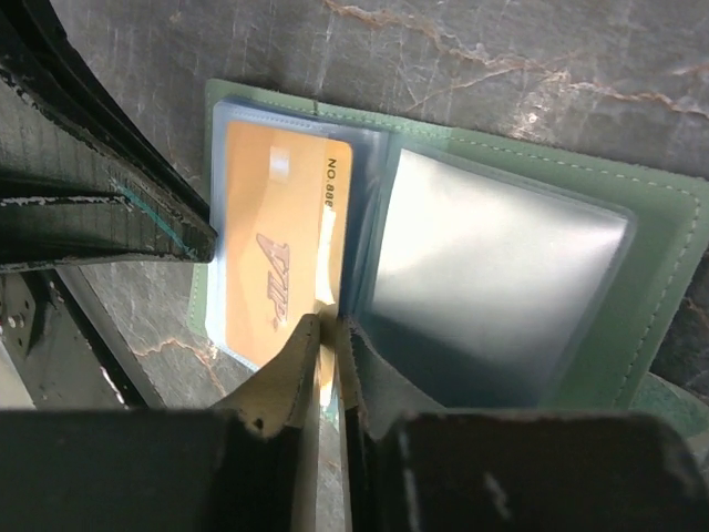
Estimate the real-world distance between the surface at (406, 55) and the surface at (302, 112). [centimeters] 3.9cm
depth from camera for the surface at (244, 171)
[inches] 6.2in
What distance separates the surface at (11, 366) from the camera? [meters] 0.374m
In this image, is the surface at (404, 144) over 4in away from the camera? Yes
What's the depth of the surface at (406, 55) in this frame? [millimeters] 130mm
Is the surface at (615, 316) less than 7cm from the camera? No
